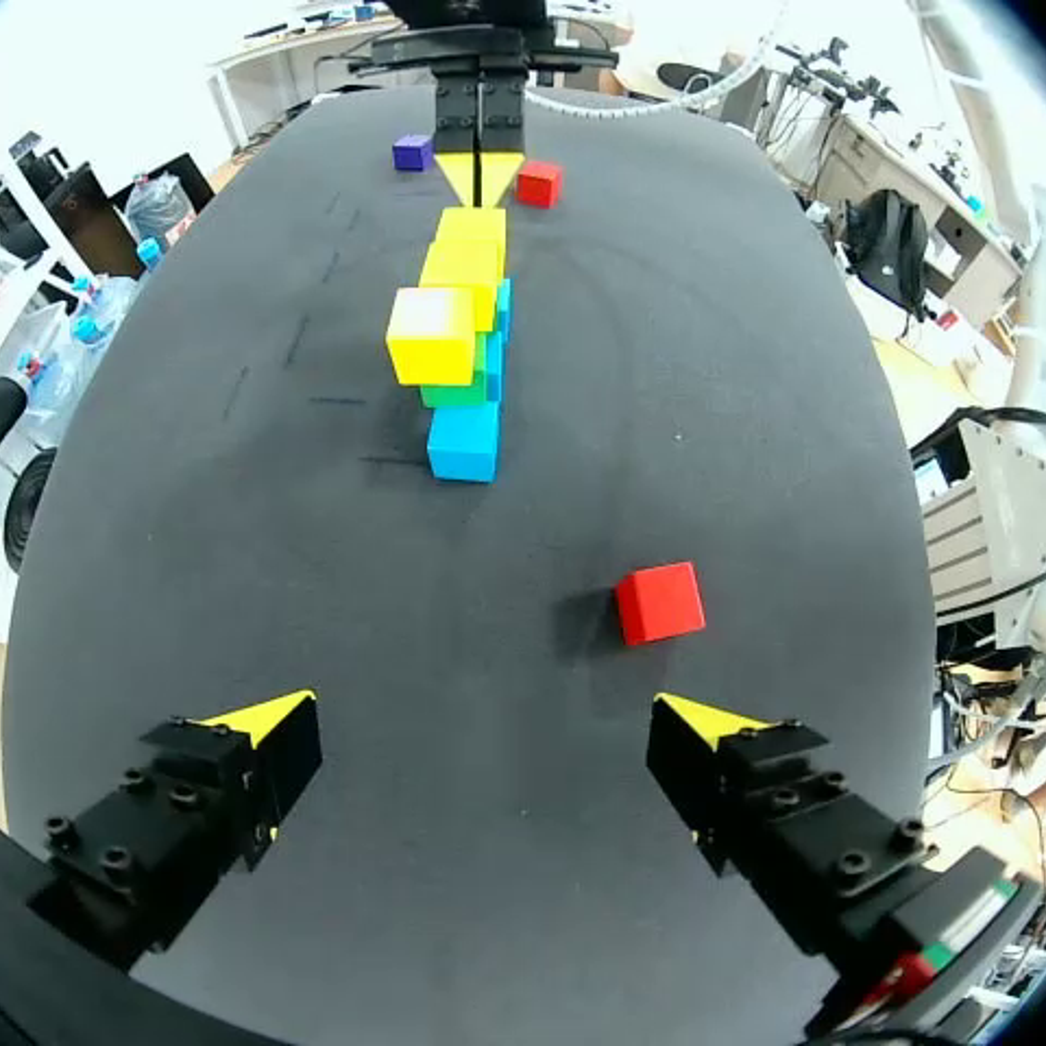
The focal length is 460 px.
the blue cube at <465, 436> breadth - 3.2 centimeters
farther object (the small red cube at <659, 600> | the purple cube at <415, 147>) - the purple cube
